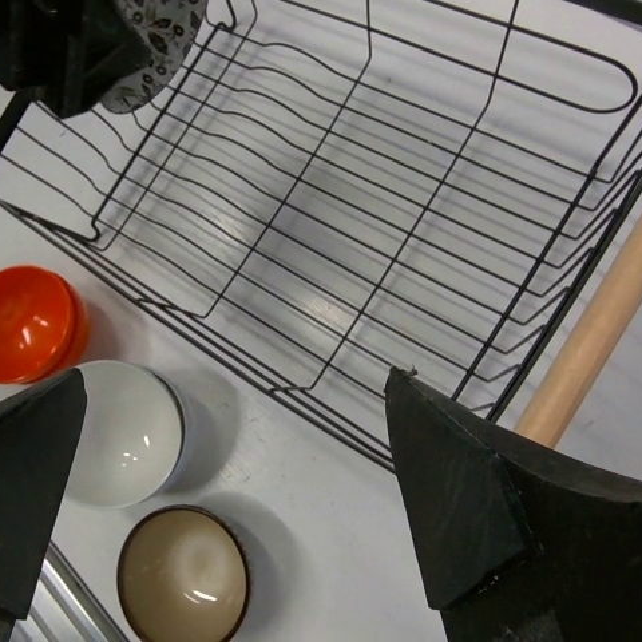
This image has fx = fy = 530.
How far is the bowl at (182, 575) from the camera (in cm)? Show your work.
Physical size ≈ 10.6 cm
Edge pixels: (118, 573), (248, 573)
Apparent size = 248 - 118 = 130 px
Depth = focal length × physical size / apparent size = 530 × 10.6 / 130 = 43.2 cm
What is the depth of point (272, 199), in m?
0.505
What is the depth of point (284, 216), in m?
0.499
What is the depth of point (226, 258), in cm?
50.8
